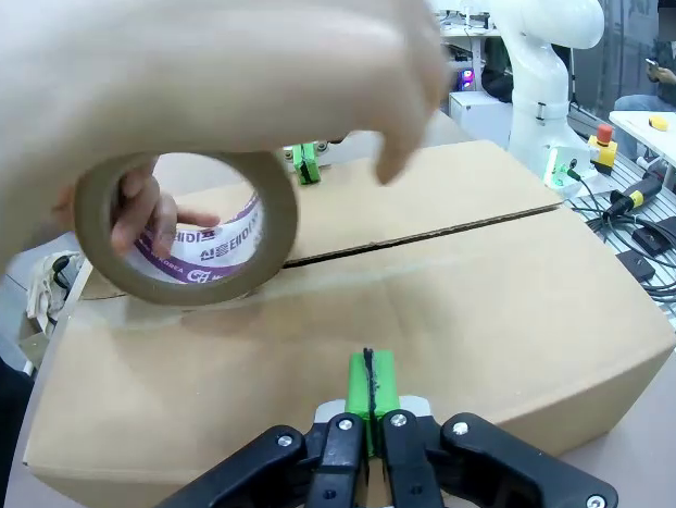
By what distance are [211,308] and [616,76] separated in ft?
12.542

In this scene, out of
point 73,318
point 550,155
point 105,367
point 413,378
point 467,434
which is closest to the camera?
point 467,434

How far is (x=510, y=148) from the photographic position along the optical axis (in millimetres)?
731

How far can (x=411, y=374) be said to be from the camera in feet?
0.539

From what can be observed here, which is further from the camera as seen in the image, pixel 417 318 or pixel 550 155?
pixel 550 155

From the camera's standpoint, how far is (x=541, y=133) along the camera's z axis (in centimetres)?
64.3

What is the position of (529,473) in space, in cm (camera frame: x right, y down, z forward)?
(4.4, 4.9, 7.2)

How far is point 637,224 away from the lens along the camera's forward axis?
58.1 cm

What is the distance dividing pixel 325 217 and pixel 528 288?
14.0 centimetres

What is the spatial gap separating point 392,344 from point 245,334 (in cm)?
7.4

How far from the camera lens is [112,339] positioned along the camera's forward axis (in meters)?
0.199

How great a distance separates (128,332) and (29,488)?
0.211 m

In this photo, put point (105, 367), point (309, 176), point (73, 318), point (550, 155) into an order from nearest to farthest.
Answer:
point (105, 367)
point (73, 318)
point (309, 176)
point (550, 155)

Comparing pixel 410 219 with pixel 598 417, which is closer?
pixel 598 417

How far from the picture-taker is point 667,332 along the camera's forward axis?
0.154 metres

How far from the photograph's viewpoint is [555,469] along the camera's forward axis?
0.071m

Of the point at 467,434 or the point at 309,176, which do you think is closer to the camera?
the point at 467,434

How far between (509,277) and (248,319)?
0.144 meters

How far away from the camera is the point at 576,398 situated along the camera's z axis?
0.148 m

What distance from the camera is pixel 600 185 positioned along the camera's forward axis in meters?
0.689

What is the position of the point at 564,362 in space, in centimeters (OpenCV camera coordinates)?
(10.6, 5.0, 15.7)

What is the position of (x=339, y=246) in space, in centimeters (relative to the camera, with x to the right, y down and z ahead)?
(0.1, -0.5, 23.9)

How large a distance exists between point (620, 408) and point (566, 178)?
24.29 inches
